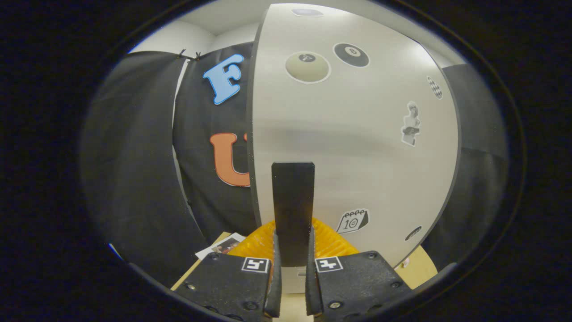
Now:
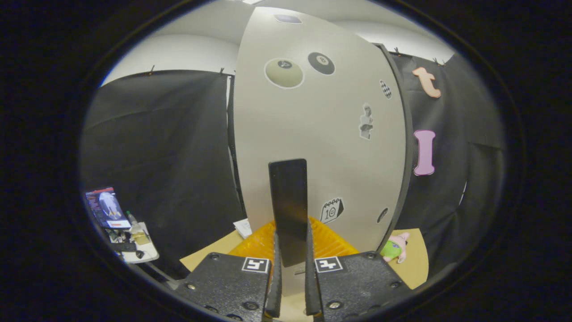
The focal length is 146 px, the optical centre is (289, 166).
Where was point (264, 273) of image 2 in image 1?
on the gripper
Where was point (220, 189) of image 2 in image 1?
[171, 201]
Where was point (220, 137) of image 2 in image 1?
[168, 135]
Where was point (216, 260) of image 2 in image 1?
on the gripper
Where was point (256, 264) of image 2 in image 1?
on the gripper
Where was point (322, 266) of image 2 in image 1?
on the gripper
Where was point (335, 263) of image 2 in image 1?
on the gripper
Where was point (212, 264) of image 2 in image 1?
on the gripper
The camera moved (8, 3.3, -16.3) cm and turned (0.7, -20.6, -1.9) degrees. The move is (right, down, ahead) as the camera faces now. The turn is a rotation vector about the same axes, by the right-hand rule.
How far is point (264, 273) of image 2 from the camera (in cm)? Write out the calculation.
In image 1: it moves with the camera, so can't triangulate
Depth: about 5.8 cm
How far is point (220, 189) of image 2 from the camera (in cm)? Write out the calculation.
In image 1: (171, 201)
Lens distortion: too large to triangulate
Depth: about 101.7 cm
